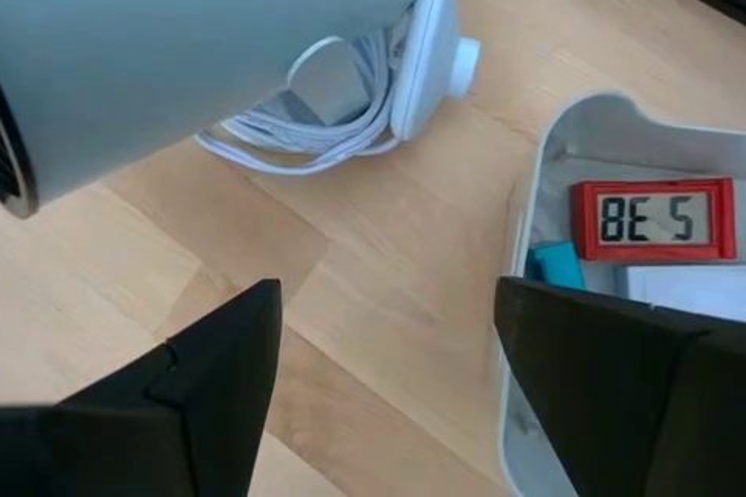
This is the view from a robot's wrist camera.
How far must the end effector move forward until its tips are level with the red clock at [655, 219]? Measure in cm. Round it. 11
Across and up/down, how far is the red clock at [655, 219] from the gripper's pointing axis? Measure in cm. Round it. right 12 / down 2
